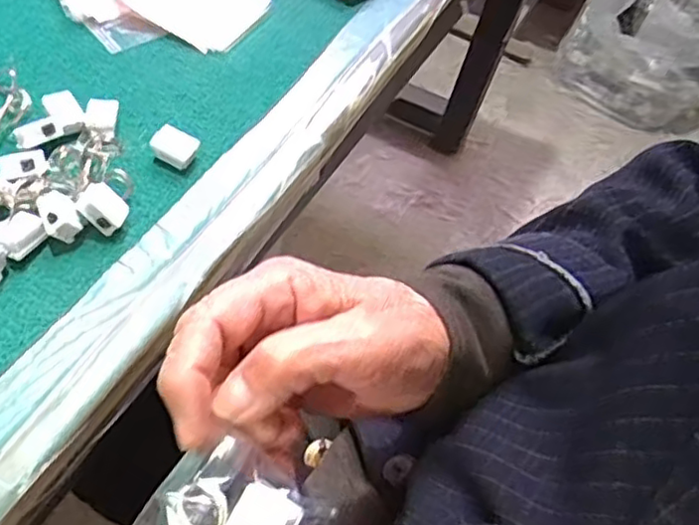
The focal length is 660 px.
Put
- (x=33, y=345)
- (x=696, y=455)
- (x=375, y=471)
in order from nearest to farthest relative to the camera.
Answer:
(x=696, y=455)
(x=33, y=345)
(x=375, y=471)

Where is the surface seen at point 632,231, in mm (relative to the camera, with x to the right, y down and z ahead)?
(122, -14, 310)

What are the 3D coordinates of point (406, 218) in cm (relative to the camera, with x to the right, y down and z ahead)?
(9.7, -8.0, 121.5)

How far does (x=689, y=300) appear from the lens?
0.656 feet

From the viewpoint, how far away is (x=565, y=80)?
154.4 centimetres

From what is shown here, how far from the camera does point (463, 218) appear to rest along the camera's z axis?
1245mm

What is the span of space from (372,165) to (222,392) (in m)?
1.12

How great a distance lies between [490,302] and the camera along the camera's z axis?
274 mm

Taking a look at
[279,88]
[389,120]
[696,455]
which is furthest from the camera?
[389,120]

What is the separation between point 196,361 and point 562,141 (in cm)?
134.0

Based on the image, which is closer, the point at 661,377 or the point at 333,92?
the point at 661,377

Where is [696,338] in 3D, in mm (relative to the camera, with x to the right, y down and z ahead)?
(92, 20, 195)

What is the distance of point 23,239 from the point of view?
341 millimetres

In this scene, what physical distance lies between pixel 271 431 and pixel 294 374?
2.5 cm

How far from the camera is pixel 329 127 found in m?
0.46

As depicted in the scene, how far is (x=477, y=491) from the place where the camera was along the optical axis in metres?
0.24

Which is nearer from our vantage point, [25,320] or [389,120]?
[25,320]

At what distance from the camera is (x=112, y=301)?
34.9 cm

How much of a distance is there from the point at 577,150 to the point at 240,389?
131.5 cm

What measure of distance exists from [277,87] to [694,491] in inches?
14.82

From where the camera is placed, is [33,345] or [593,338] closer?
[593,338]

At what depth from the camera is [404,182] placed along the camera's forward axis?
1279 mm

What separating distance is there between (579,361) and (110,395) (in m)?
0.22
